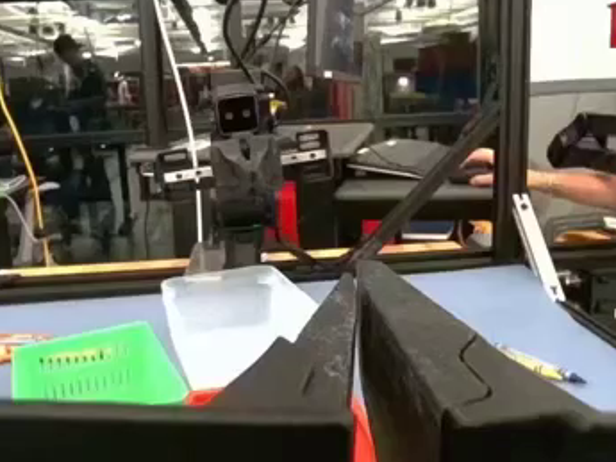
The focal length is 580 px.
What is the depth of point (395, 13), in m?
3.734
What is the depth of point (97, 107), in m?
3.383
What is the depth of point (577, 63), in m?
3.213
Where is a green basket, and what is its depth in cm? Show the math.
Position in the image: (109, 364)
Opposite edges: (13, 363), (172, 363)
Span in the image = 172 − 13 = 159 px
Real span ≈ 12.9 cm
Distance = focal length × real span ÷ span in the image = 580 × 12.9 ÷ 159 = 47.1 cm
